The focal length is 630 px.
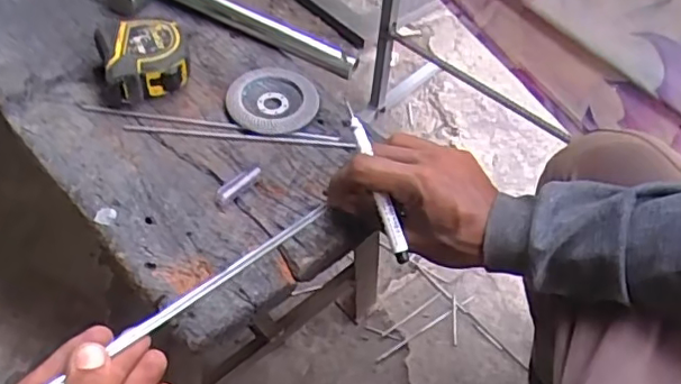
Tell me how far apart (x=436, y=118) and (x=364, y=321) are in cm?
41.8

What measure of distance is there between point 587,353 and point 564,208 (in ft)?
0.32

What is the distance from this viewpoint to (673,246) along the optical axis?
384 mm

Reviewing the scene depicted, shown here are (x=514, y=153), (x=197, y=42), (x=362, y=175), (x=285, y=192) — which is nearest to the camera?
(x=362, y=175)

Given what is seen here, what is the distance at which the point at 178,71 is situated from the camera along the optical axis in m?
0.55

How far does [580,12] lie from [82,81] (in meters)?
0.65

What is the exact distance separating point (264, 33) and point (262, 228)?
0.23 m

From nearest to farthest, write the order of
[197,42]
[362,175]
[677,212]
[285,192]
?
[677,212] < [362,175] < [285,192] < [197,42]

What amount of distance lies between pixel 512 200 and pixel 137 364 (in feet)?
0.90

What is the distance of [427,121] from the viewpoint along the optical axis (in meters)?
1.13

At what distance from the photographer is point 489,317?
906 mm

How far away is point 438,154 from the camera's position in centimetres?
46.6

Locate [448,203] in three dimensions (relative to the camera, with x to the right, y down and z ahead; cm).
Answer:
(7.6, 0.8, 44.1)

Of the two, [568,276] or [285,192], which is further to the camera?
[285,192]

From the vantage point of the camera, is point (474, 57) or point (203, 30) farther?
point (474, 57)

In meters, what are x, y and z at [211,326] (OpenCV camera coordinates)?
(-0.091, 0.095, 0.450)

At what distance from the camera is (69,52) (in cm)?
59.8

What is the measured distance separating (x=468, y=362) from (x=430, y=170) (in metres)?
0.51

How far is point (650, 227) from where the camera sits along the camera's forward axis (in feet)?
1.30

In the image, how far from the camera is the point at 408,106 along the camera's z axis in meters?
1.16

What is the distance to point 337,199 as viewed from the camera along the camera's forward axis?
47.3 centimetres

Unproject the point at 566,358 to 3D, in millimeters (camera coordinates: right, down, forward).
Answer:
(153, 113, 427)

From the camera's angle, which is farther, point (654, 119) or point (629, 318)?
point (654, 119)
